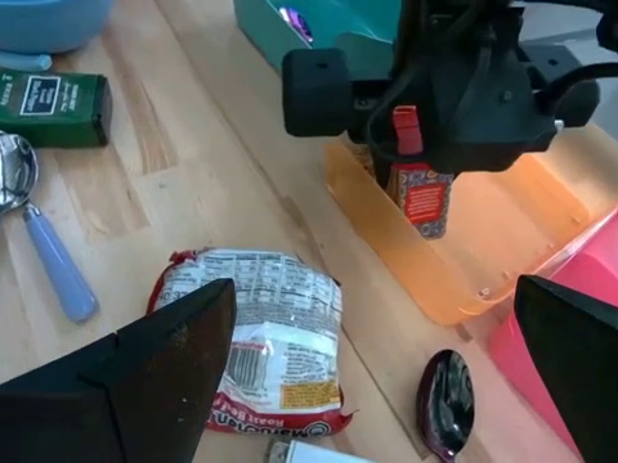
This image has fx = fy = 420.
side shift to align with the orange tray at <542, 211>:
right: 0.183 m
end effector to the orange tray at <542, 211> axial:
0.301 m
